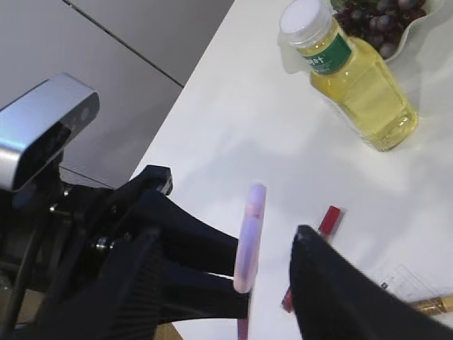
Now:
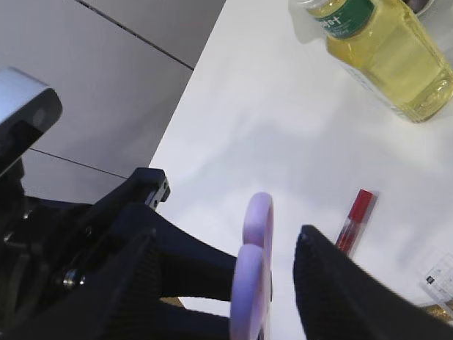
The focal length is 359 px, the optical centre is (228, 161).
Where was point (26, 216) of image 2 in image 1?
[66, 193]
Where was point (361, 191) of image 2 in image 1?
[331, 207]
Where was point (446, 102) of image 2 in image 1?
[407, 135]
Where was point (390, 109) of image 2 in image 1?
[360, 138]
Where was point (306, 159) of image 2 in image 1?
[285, 176]
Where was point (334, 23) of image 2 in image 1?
[318, 62]
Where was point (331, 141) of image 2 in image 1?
[308, 162]
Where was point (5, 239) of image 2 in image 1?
[51, 209]
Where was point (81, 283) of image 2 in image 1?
[111, 247]
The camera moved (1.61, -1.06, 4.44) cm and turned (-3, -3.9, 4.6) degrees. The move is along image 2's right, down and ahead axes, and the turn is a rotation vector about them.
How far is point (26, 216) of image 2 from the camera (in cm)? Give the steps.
In image 1: (66, 193)
Lens distortion: small
With the camera's turn undone = (66, 193) rotated by (3, 3.9, -4.6) degrees = (97, 185)
Disparity in x = 97 - 26 = 71 px
Pixels from centre = 97 - 228 = -131 px
Depth = (focal length * move right - pixels from centre * move ahead) / disparity = (359 * 1.61 - (-131) * 4.44) / 71 = (577.99 - (-581.64)) / 71 = 1159.63 / 71 = 16.3 cm
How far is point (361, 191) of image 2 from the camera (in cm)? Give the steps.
In image 1: (331, 207)
Lens distortion: small
With the camera's turn undone = (331, 207) rotated by (3, 3.9, -4.6) degrees = (360, 179)
Disparity in y = 179 - 191 = -12 px
Pixels from centre = 179 - 161 = 18 px
Depth = (focal length * move down - pixels from centre * move ahead) / disparity = (359 * (-1.06) - 18 * 4.44) / (-12) = (-380.54 - 79.92) / (-12) = -460.46 / (-12) = 38.4 cm
